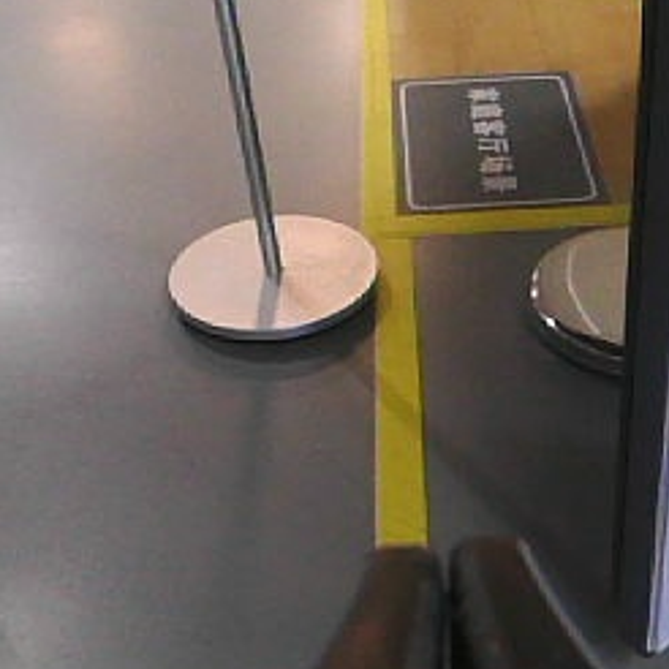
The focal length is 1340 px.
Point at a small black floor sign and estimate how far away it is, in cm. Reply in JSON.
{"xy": [488, 142], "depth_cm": 208.7}
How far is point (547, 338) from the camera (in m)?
1.647
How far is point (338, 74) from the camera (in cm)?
231.4
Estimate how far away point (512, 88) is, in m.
2.242
